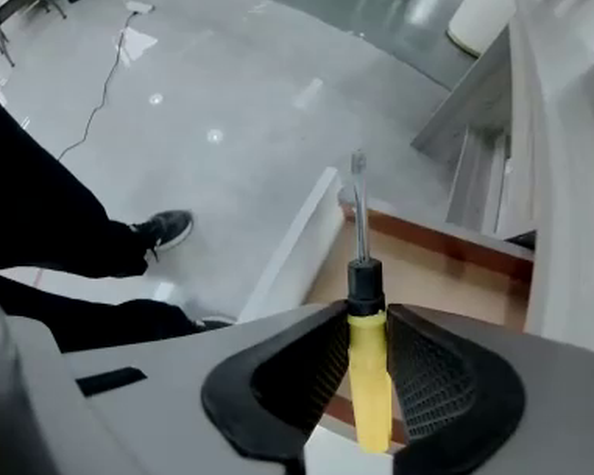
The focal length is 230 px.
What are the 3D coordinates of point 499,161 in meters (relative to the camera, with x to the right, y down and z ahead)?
(0.654, -0.230, 0.552)

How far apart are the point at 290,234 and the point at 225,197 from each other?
27.43 inches

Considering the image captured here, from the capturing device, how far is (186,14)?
0.997 m

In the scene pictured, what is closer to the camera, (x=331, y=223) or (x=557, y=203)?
(x=557, y=203)

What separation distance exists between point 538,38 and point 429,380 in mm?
405

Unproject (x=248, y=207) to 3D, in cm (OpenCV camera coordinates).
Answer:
(-16.8, -9.8, 83.2)

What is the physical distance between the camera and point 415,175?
2.836ft

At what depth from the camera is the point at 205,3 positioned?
2.875ft

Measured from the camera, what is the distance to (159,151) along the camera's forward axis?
34.22 inches

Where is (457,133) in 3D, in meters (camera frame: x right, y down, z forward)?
(0.590, -0.382, 0.680)

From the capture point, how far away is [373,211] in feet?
0.712

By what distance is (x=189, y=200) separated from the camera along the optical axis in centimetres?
83.6

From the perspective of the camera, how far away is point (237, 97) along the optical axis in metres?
0.911

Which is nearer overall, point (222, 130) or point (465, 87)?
point (465, 87)

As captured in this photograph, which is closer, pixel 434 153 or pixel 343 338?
pixel 343 338

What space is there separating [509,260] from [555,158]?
11.0 centimetres

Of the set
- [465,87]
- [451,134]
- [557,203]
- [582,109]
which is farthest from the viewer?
[451,134]

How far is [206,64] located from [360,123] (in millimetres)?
787

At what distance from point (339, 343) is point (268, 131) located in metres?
0.915

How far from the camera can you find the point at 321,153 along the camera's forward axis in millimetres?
877

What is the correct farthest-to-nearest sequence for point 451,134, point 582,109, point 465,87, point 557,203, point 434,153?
point 434,153
point 451,134
point 465,87
point 582,109
point 557,203

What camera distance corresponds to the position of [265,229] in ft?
2.685

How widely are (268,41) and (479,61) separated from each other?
94.3 centimetres
